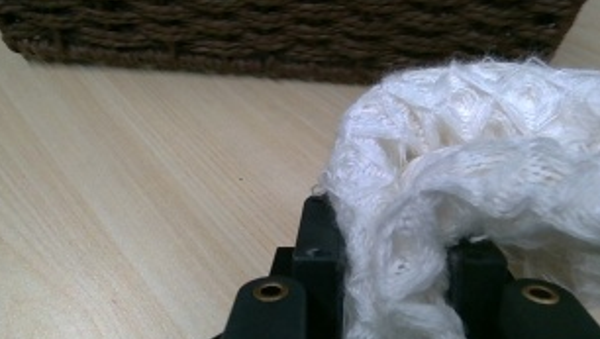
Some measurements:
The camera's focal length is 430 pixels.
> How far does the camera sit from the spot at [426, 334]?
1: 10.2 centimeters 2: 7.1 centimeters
2
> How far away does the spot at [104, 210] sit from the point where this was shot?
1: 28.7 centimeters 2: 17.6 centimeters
2
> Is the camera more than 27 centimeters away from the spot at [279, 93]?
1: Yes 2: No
2
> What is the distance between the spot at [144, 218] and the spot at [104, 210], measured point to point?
1.7 centimeters
